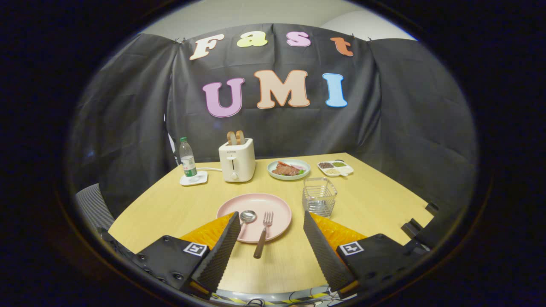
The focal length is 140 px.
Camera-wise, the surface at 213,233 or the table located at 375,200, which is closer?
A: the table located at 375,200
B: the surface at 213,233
B
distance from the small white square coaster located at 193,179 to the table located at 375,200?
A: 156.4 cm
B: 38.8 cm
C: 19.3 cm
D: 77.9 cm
D
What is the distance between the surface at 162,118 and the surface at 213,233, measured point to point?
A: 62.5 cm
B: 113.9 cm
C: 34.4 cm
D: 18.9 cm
B
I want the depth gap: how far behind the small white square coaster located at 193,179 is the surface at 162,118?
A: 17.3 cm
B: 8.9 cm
A
